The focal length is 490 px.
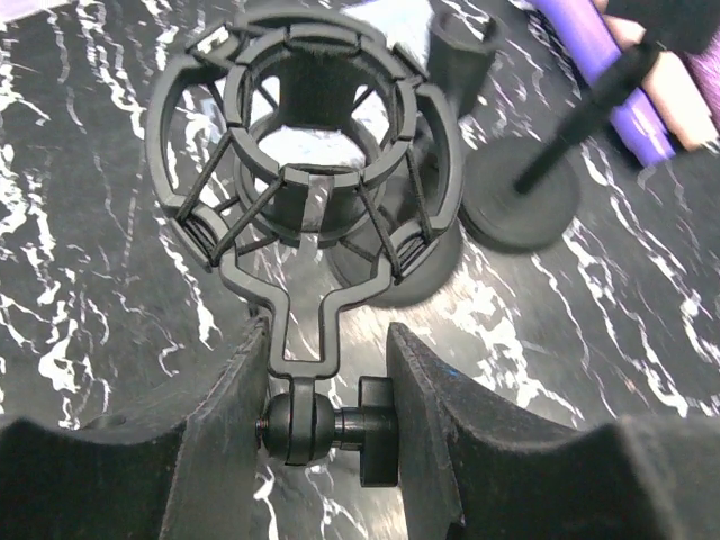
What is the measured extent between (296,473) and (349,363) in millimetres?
94

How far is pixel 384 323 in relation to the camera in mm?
407

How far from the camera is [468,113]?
9.97 inches

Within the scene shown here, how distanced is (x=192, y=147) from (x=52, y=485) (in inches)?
17.27

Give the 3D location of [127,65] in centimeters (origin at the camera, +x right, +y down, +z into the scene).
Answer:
(-22.3, -19.6, 45.3)

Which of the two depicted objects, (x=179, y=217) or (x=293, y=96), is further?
(x=293, y=96)

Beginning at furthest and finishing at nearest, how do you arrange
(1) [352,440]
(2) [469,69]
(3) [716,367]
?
(3) [716,367] → (2) [469,69] → (1) [352,440]

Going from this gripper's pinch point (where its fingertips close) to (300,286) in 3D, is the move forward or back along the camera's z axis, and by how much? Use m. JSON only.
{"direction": "forward", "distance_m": 0.261}

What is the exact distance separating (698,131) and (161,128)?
1.565 ft

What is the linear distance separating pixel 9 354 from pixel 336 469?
0.284 m

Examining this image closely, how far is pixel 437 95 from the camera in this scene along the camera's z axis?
0.150 m

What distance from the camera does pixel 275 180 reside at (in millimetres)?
125

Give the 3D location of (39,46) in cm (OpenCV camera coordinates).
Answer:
(-31.1, -21.7, 45.4)

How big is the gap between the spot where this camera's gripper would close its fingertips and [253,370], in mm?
42

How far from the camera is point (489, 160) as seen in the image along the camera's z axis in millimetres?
433

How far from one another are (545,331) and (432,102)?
31.2cm

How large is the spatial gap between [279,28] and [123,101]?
1.232 ft

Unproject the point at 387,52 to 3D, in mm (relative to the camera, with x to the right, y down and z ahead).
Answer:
(8, -63, 141)

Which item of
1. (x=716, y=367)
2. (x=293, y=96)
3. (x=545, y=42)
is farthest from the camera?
(x=545, y=42)

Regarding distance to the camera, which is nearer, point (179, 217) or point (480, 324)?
point (179, 217)

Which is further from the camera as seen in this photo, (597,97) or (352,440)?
(597,97)

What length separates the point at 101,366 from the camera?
0.384 meters

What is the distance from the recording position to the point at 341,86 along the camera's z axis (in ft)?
0.491

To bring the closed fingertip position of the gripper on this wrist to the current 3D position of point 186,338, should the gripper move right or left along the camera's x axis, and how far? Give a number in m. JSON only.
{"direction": "left", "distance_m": 0.133}

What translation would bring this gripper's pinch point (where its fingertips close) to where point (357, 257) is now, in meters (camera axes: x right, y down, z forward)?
(0.008, -0.030, 0.257)

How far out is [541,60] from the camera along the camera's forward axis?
0.478 metres

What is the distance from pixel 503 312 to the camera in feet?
1.360
